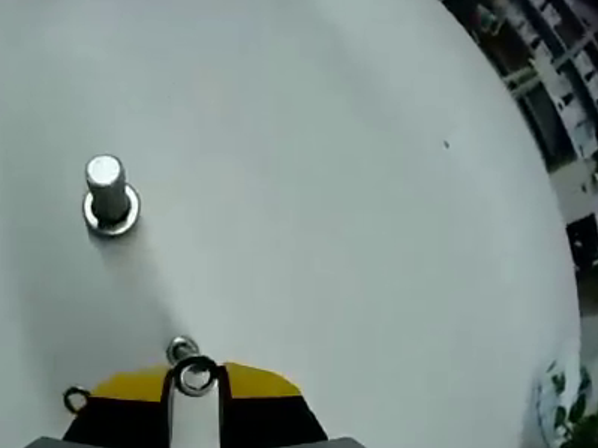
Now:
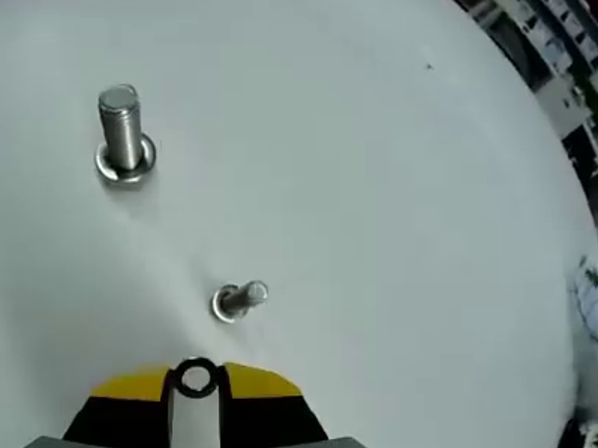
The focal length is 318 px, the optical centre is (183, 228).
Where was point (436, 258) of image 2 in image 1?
[396, 351]
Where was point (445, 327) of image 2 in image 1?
[385, 416]
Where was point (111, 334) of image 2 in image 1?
[72, 365]
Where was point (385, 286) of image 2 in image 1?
[334, 372]
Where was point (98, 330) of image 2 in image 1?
[61, 359]
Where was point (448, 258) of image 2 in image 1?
[409, 352]
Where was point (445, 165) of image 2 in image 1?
[436, 257]
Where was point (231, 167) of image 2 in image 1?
[214, 233]
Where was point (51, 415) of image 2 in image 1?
[10, 418]
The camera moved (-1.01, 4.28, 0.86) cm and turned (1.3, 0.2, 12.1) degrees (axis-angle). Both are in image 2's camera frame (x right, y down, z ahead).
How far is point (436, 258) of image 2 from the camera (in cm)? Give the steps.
In image 1: (396, 351)
Lens distortion: too large to triangulate
Estimated depth ~ 19.3 cm
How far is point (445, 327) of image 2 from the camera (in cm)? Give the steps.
In image 1: (385, 416)
Lens distortion: too large to triangulate
Estimated depth ~ 17.5 cm
